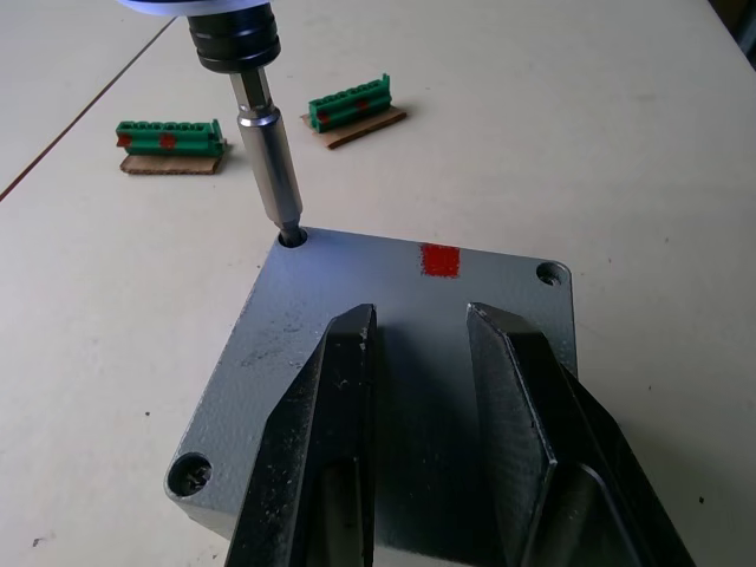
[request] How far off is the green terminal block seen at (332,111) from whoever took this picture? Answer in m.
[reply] 0.233
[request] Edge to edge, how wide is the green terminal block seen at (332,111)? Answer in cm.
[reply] 1.6
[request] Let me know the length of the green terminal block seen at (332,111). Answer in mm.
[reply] 45
